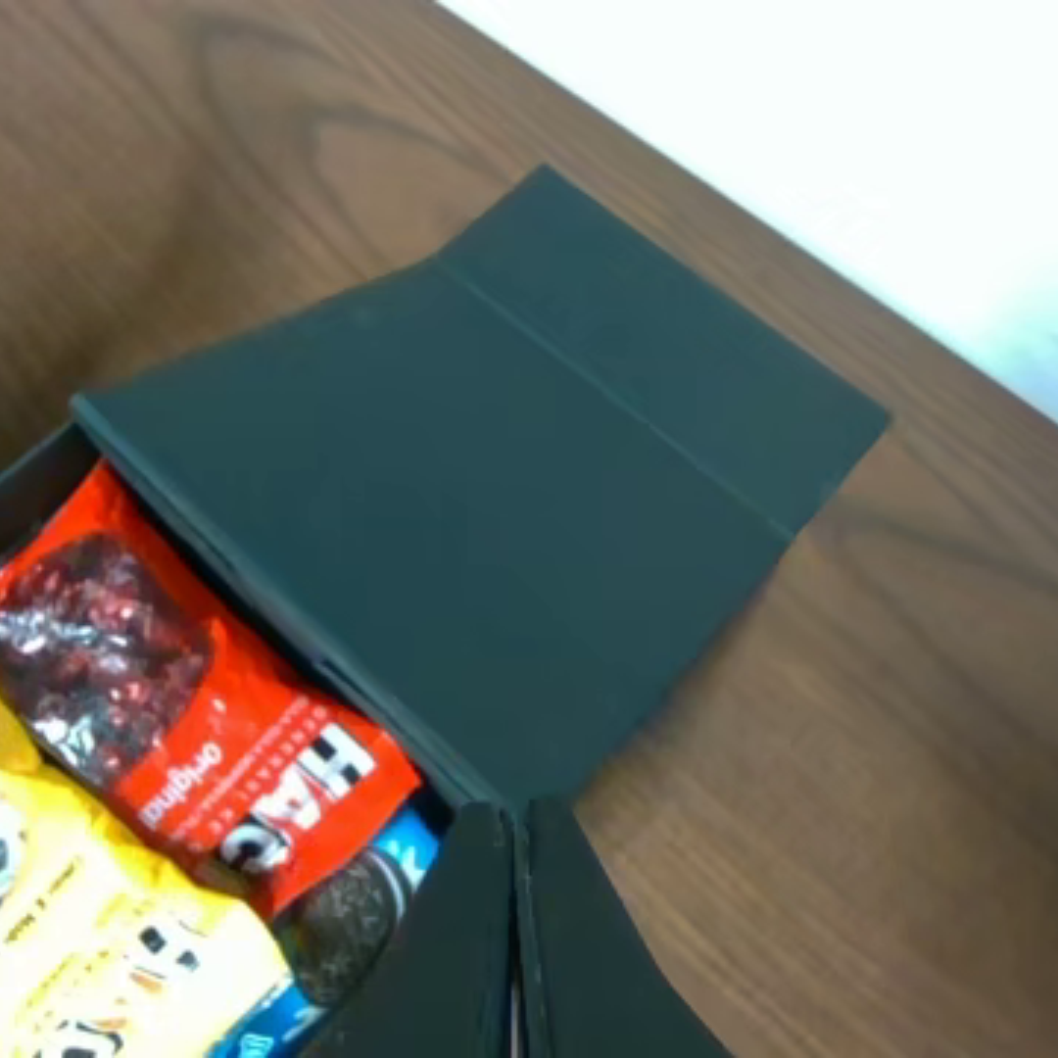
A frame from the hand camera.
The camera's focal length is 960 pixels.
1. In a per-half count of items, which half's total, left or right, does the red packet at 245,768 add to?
Left
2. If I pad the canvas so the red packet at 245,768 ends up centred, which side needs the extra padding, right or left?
Left
